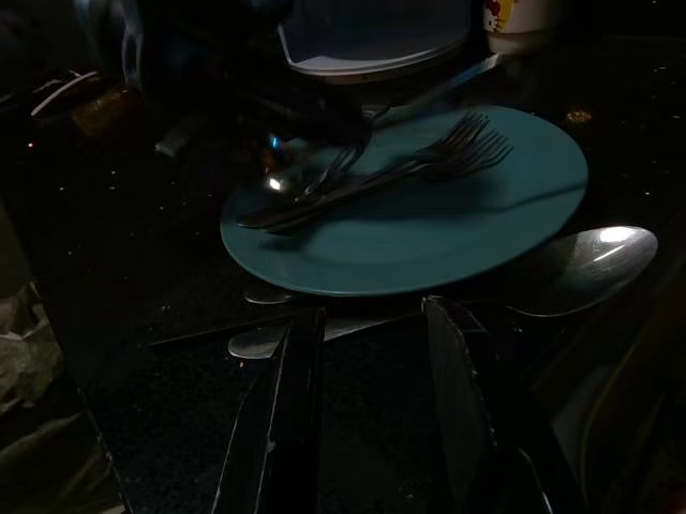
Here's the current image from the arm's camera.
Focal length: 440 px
Q1. Where along the depth axis is the spot at pixel (353, 460), counting from the camera?
A1. About 0.152 metres.

Q2. Range to the spot at pixel (625, 176)?
A2. About 0.257 metres.

Q3. i need the depth for the spot at pixel (368, 474)
A3. About 0.148 metres.

Q4. Can you measure the spot at pixel (215, 379) to the spot at pixel (368, 474)?
A4. About 0.082 metres.

Q5. Could you estimate how far the spot at pixel (288, 258) is from the camera?
A5. About 0.229 metres.

Q6. Could you check which is nearer to the camera, the spot at pixel (215, 379) or the spot at pixel (564, 236)?
A6. The spot at pixel (215, 379).

Q7. The spot at pixel (166, 315) closer than 0.56 metres to the lens? Answer yes or no.
A7. Yes.

